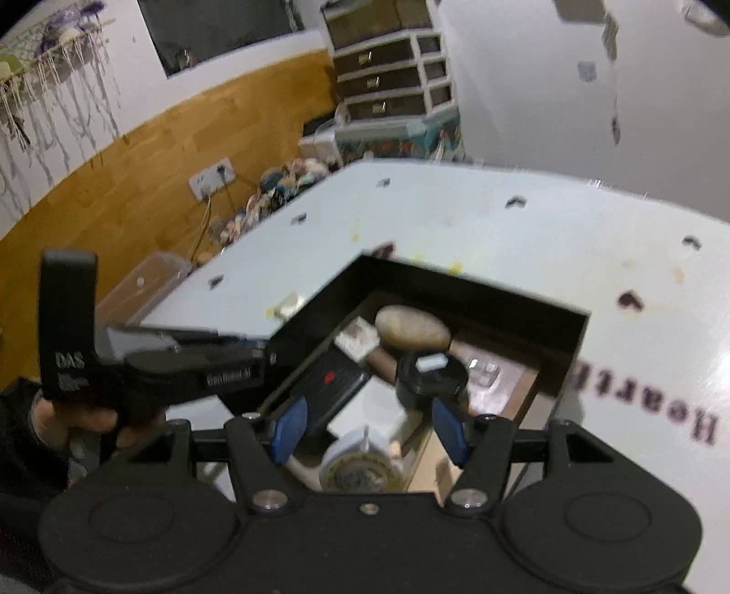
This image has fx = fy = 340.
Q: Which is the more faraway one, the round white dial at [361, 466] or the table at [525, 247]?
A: the table
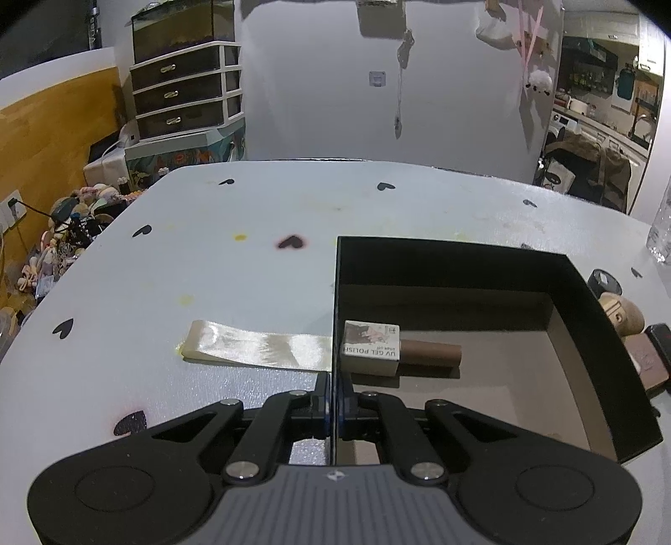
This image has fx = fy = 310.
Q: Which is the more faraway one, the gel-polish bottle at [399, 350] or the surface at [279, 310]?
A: the surface at [279, 310]
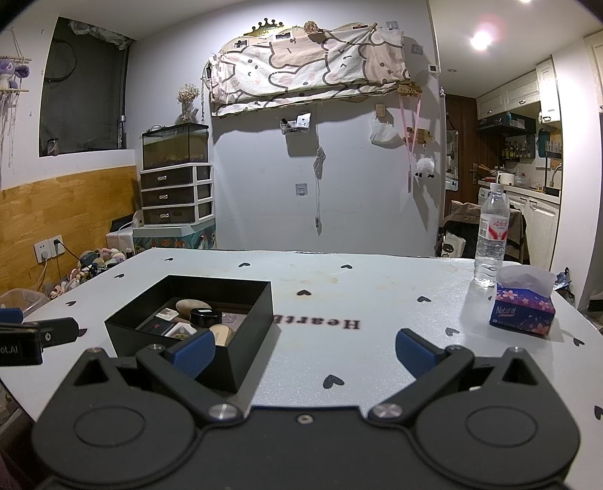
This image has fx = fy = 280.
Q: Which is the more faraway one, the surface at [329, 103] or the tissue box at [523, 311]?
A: the surface at [329, 103]
